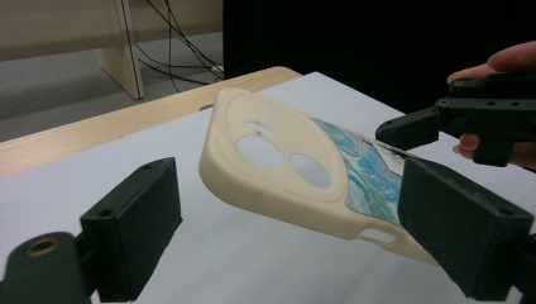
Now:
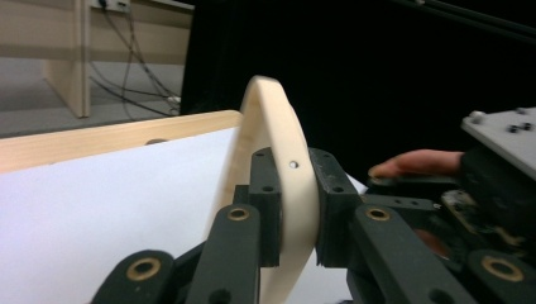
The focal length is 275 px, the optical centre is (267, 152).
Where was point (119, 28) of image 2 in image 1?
[155, 4]
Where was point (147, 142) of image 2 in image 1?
[200, 108]
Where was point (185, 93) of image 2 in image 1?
[226, 60]
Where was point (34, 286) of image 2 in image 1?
hidden
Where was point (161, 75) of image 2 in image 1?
[201, 46]
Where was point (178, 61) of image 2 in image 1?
[215, 28]
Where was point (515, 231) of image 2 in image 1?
moved
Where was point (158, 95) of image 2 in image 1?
[202, 67]
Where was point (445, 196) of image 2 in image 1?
moved
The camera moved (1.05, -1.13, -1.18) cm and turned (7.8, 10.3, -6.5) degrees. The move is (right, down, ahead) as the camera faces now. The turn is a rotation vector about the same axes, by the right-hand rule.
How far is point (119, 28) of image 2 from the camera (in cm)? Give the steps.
Same point in image 1: (155, 4)
Lens distortion: small
With the camera's turn undone = (155, 4) rotated by (-7.8, -10.3, 6.5) degrees = (119, 25)
Disparity in y = 25 - 28 = -3 px, too small to triangulate
Depth by eye ≈ 140.7 cm
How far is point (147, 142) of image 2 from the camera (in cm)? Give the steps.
Same point in image 1: (200, 108)
Lens distortion: small
With the camera's turn undone = (200, 108) rotated by (-7.8, -10.3, 6.5) degrees = (150, 134)
Disparity in y = 134 - 142 = -8 px, too small to triangulate
Depth by eye ≈ 44.3 cm
